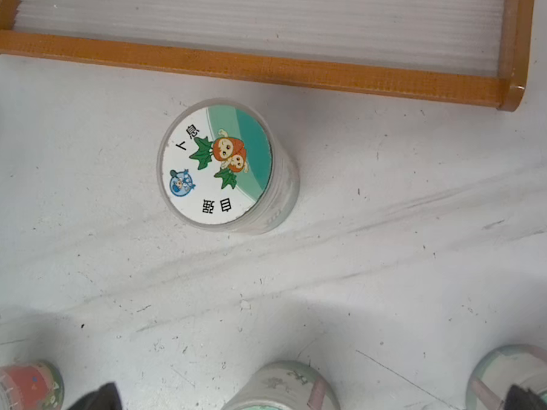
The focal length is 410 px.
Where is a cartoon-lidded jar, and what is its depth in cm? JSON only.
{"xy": [227, 173], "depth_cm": 26.6}
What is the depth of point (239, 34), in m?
0.37
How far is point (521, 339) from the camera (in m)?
0.30
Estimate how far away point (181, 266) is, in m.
0.35
